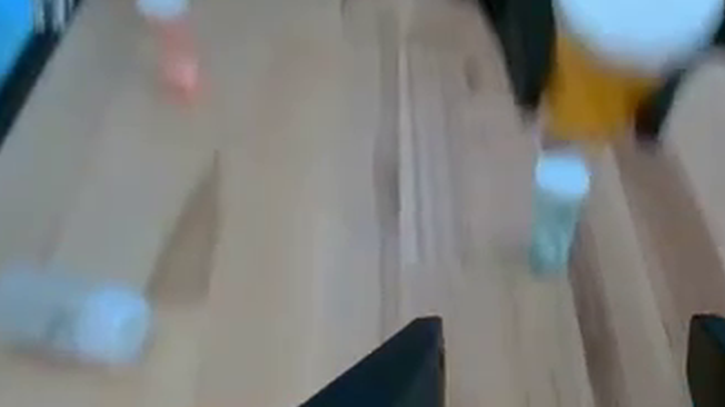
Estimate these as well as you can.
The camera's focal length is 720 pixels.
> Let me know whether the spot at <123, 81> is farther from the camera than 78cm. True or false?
False
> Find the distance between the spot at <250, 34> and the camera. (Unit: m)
Approx. 0.539m
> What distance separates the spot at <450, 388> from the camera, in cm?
Approx. 32.5cm
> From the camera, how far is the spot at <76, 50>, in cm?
Approx. 53.0cm
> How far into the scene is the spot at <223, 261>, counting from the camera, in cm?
Approx. 38.9cm
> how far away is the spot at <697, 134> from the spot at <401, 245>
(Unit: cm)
Approx. 21.2cm
